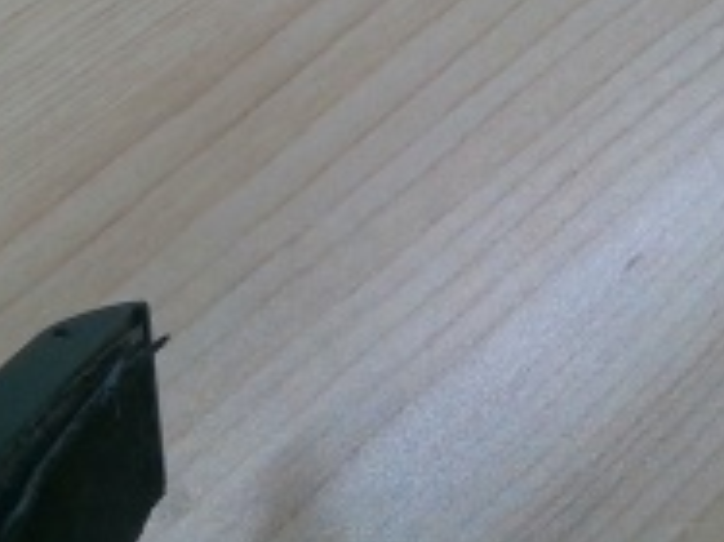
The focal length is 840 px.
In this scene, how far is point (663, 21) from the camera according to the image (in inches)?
6.39

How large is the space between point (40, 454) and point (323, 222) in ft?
0.292

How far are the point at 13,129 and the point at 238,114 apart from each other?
4.6cm

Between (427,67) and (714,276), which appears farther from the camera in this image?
(427,67)

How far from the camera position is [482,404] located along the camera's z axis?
0.453 feet

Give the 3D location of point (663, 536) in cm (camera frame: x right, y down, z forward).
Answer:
(4.7, 4.1, 12.6)

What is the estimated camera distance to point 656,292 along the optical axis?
141 mm

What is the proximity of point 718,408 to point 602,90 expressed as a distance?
6.3cm

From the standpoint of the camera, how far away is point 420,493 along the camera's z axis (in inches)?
5.26

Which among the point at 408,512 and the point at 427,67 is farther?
the point at 427,67

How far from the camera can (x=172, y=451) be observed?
14.2 cm

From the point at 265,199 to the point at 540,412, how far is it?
0.063 m

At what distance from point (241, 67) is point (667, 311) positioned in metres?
0.094

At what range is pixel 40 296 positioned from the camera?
0.512 ft

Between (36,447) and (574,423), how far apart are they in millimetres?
89

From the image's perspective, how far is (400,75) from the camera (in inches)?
6.49

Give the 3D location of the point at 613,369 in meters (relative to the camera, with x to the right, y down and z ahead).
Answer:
(0.042, 0.016, 0.137)

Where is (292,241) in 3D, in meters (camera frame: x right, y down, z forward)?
(-0.012, -0.005, 0.154)

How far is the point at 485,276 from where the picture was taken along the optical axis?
147 mm

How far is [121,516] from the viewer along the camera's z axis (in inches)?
3.42

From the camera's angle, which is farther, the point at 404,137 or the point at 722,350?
the point at 404,137
